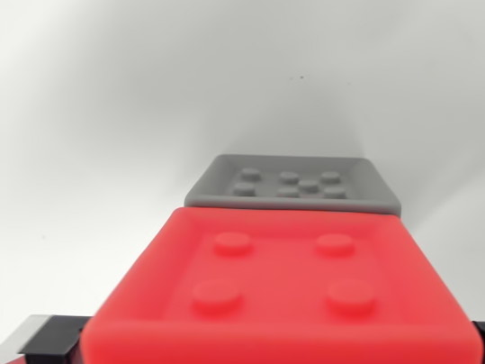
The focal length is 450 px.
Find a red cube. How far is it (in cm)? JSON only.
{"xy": [253, 316], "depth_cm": 7.0}
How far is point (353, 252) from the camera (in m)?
0.092
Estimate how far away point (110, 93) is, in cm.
15.1
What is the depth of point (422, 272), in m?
0.081
